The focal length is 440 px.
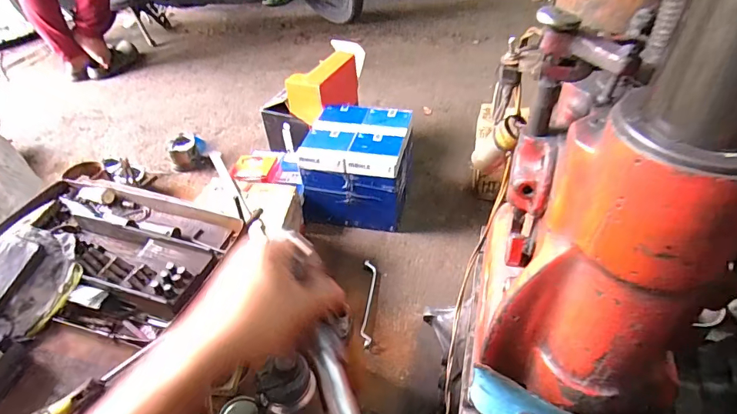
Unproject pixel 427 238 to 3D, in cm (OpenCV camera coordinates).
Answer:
(14.7, 7.8, 111.3)

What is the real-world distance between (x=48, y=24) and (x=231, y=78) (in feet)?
2.309

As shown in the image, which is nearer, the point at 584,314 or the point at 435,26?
the point at 584,314

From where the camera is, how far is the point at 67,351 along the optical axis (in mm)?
517

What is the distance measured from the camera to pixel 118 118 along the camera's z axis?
1586 millimetres

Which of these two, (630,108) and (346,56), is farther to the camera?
(346,56)

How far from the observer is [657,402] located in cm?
41.8

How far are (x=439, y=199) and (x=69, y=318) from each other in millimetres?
900

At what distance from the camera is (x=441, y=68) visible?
1.793 metres

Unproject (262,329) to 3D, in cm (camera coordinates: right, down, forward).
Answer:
(-7.0, 8.1, 29.2)

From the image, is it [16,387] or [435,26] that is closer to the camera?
[16,387]

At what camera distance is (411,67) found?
5.944 ft

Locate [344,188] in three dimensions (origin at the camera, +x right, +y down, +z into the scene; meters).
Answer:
(-0.057, -0.043, 1.048)

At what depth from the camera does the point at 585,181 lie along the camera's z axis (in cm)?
29.1

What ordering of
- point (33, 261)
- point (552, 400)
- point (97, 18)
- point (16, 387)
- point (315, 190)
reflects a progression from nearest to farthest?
point (552, 400)
point (16, 387)
point (33, 261)
point (315, 190)
point (97, 18)

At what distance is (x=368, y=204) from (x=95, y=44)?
1.490 metres

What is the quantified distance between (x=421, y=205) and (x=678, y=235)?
3.139 feet

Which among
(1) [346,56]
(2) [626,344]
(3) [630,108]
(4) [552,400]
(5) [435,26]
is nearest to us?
(3) [630,108]

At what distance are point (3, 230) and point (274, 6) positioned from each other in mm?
1976

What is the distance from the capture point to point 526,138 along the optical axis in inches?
13.55

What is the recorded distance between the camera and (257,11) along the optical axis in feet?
7.470

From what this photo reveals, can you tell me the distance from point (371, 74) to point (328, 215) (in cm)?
85.1

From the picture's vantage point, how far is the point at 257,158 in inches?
45.53
